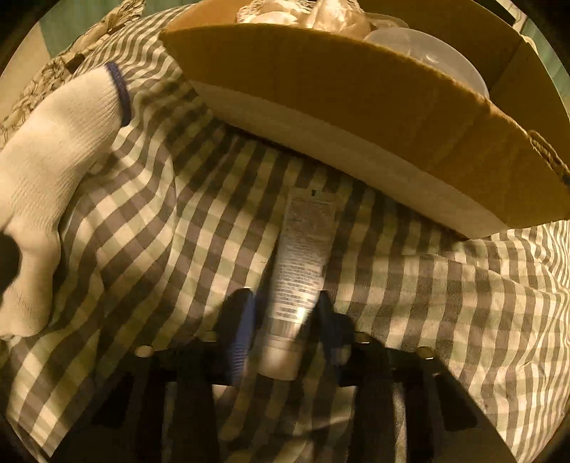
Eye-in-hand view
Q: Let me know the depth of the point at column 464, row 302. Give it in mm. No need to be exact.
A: 77 millimetres
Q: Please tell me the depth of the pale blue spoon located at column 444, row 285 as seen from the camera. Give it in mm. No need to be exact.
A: This photo doesn't show any pale blue spoon.
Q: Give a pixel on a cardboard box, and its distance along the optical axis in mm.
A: column 356, row 106, 63 millimetres
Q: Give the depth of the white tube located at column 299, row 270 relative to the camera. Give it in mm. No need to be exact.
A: 114 millimetres
